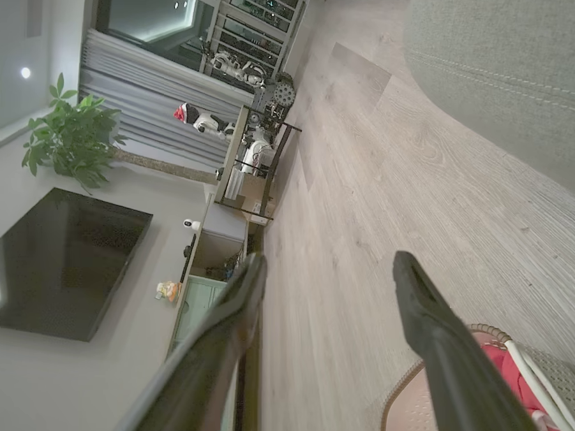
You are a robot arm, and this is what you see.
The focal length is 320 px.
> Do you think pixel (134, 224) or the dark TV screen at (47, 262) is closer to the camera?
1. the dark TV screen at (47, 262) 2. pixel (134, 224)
1.
